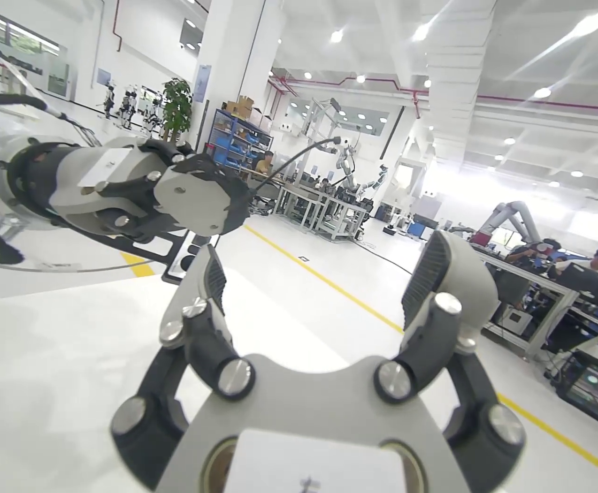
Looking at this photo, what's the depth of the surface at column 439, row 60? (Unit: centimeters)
325.8
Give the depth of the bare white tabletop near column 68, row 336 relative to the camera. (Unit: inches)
12.2
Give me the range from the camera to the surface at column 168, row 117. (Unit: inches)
177.7
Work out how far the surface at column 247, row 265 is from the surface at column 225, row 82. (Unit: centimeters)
435.6
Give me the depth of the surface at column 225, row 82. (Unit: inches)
168.8
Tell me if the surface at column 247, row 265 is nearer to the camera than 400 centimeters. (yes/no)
yes
